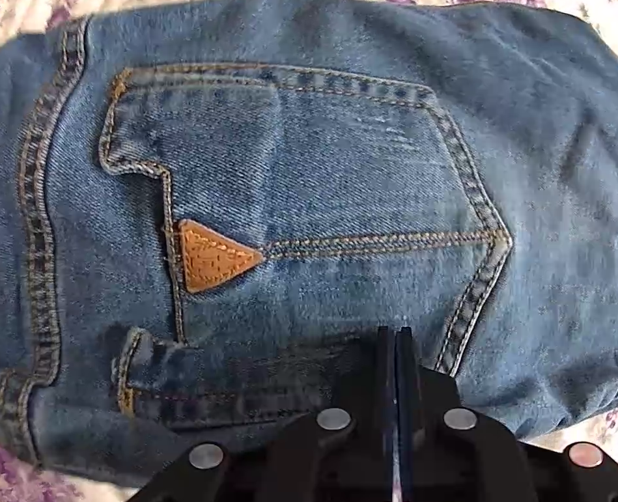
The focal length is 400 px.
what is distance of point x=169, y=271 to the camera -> About 4 inches.
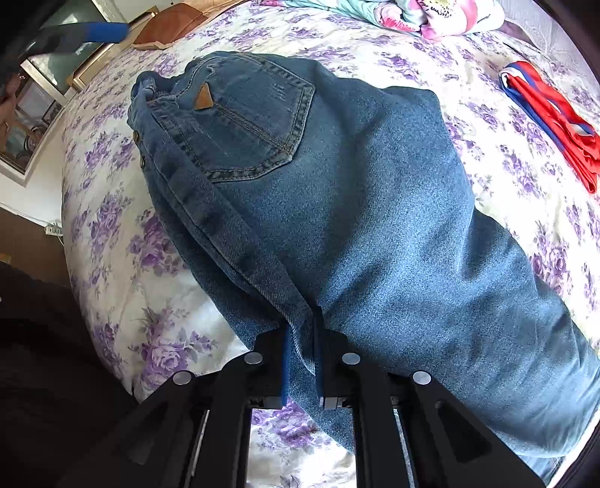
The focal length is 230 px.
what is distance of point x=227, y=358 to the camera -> About 5 inches.
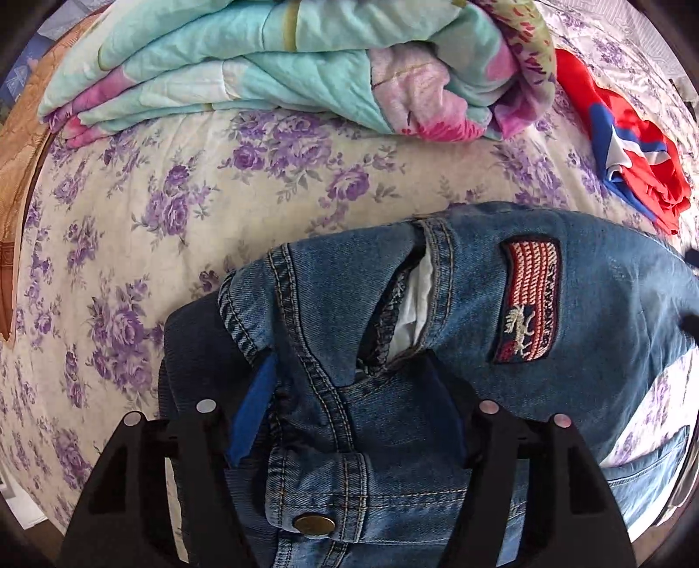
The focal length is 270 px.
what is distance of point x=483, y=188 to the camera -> About 6 inches.
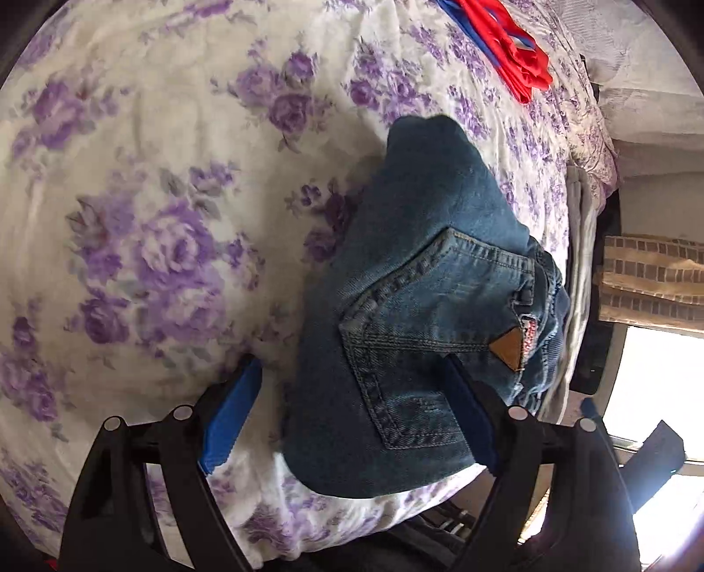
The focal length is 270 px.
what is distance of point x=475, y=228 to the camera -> About 4 inches.
